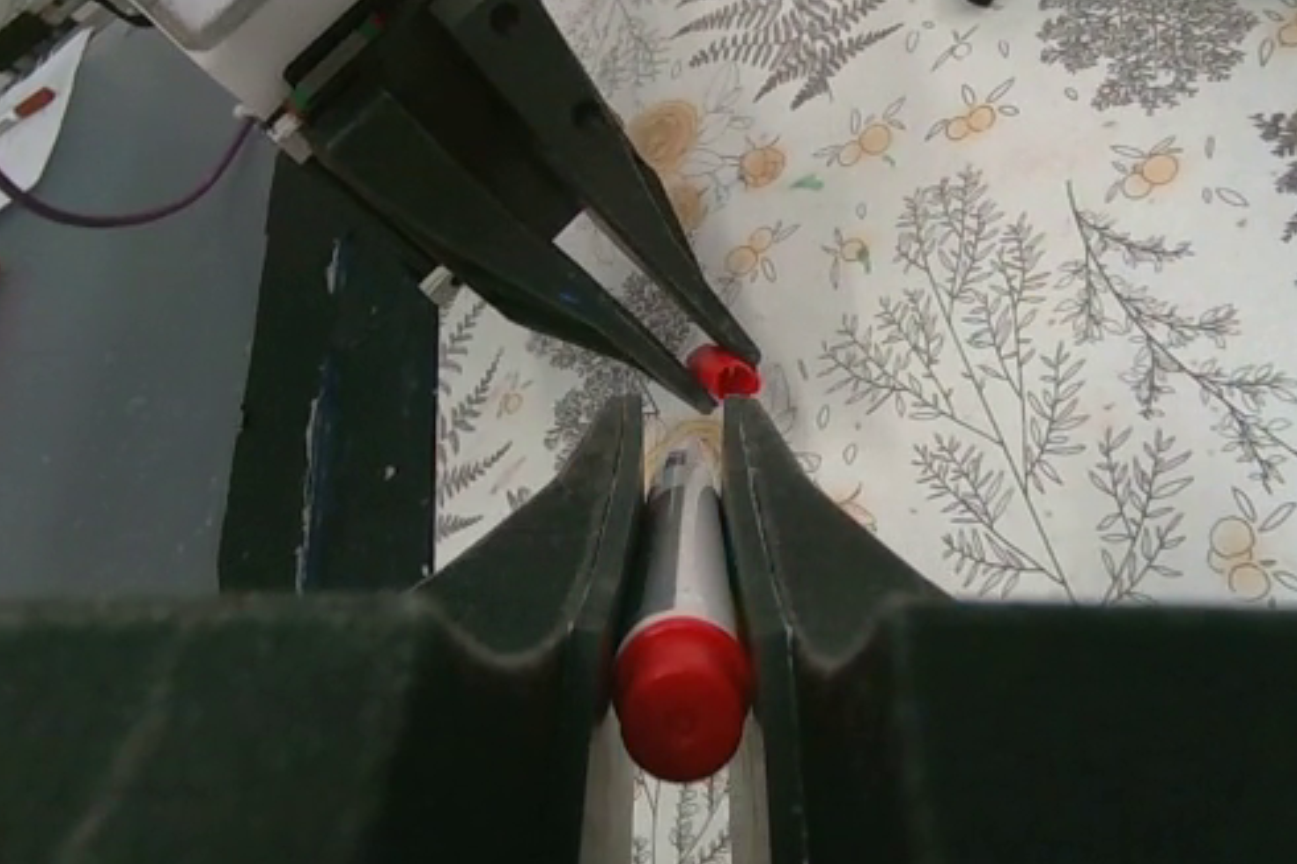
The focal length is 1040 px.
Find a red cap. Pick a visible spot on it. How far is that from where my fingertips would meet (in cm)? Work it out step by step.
Where the fingertips would meet: pixel (688, 417), depth ≈ 14.9 cm
Red cap: pixel (682, 669), depth ≈ 7.4 cm
Forward = object depth - fingertip depth = 7.4 - 14.9 = -7.5 cm
Right of the fingertips ≈ 0.0 cm
Down from the fingertips ≈ 0.9 cm
Distance = sqrt(forward^2 + right^2 + down^2) = sqrt((-7.5)^2 + 0.0^2 + 0.9^2) = 7.6 cm
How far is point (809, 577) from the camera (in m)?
0.086
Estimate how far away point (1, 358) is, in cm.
67.2
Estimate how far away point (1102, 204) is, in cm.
29.3
